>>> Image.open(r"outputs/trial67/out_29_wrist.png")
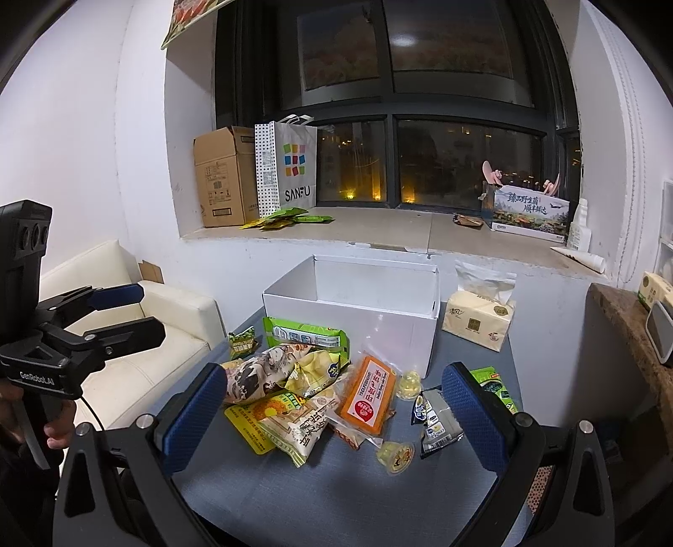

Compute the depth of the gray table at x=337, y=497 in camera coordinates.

22.5 centimeters

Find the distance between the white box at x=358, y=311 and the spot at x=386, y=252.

28.3 centimeters

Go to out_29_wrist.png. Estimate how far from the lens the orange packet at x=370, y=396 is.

30.5 centimeters

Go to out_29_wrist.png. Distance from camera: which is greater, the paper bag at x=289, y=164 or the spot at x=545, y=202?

the paper bag at x=289, y=164

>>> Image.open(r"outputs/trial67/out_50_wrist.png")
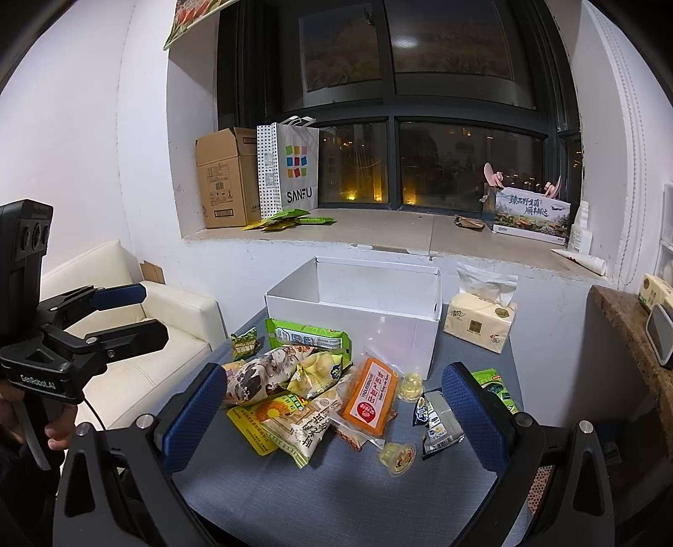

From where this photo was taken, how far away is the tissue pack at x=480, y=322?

41.9 centimeters

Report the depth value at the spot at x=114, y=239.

92.8 centimeters

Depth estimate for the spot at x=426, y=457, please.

25.8 centimeters

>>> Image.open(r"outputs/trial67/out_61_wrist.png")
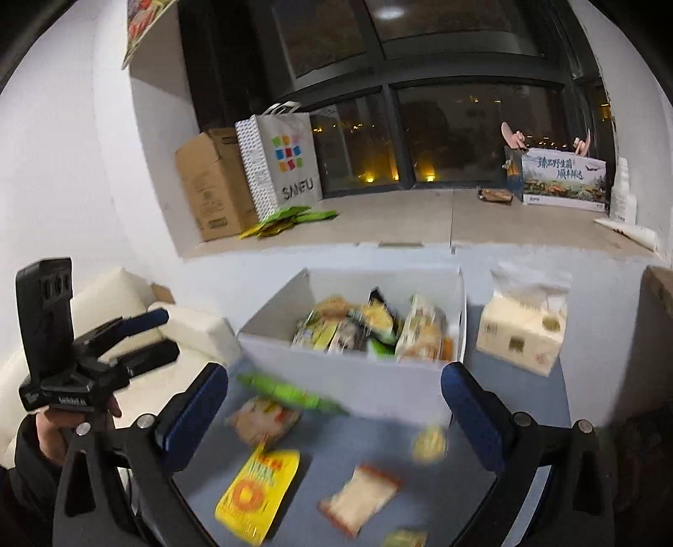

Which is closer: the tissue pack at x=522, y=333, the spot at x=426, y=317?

the tissue pack at x=522, y=333

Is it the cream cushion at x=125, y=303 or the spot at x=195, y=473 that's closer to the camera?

the spot at x=195, y=473

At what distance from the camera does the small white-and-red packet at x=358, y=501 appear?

20.1 centimeters

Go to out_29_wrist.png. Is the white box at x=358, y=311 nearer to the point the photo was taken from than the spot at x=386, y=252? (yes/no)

yes

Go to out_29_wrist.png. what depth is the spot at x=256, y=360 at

34.0 centimeters

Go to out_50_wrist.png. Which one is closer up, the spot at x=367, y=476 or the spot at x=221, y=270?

the spot at x=367, y=476

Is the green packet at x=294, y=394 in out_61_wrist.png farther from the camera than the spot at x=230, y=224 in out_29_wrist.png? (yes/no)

no

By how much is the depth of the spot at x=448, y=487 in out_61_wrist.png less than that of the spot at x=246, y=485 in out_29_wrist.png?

4.0 centimeters

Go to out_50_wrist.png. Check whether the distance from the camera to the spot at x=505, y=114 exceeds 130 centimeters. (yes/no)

no

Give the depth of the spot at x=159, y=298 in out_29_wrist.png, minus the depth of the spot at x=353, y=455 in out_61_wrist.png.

72.3 centimeters

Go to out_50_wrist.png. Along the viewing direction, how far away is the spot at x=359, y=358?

40.8 centimeters

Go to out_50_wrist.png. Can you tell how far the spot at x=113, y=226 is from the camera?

98.8 centimeters

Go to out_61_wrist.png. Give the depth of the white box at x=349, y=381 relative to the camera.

27.2 centimeters

